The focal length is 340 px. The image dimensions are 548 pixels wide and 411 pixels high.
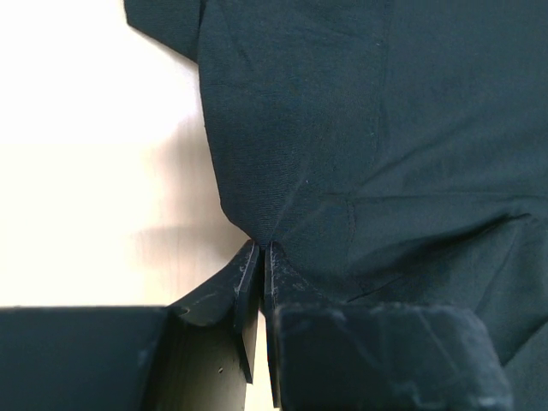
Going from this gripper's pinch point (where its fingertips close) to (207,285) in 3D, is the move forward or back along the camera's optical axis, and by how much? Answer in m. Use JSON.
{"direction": "back", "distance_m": 0.056}

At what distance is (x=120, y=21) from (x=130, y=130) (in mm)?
51

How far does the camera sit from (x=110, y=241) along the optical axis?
180 millimetres

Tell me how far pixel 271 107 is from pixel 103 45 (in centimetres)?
8.7

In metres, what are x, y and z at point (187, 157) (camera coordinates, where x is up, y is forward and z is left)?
(0.029, 0.183, 0.048)

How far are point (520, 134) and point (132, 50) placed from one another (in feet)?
0.770

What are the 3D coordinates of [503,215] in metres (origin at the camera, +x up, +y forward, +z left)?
(-0.003, 0.213, -0.146)

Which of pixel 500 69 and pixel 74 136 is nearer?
pixel 74 136

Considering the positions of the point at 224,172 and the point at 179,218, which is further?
the point at 179,218

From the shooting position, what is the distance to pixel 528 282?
0.215 m

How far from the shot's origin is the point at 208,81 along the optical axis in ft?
0.514

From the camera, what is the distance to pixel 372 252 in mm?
190

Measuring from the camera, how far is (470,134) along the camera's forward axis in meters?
0.203

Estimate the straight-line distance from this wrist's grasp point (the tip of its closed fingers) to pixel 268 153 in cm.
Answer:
4.4

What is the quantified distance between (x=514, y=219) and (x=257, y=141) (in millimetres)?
173

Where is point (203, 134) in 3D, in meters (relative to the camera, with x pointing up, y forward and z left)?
(0.042, 0.182, 0.040)

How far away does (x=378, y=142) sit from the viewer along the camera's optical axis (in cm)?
18.5

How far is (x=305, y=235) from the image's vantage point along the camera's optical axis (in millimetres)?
173

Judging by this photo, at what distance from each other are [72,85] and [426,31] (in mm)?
194

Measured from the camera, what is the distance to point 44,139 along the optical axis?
16.2 centimetres

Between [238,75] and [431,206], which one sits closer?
[238,75]

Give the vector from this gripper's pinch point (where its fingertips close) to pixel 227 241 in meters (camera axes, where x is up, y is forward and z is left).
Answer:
(-0.002, 0.049, 0.023)

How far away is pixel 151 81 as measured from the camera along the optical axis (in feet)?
0.557

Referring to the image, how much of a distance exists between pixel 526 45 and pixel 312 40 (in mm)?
147

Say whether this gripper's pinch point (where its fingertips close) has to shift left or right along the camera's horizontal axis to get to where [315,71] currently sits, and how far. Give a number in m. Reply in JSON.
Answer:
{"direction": "right", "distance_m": 0.026}
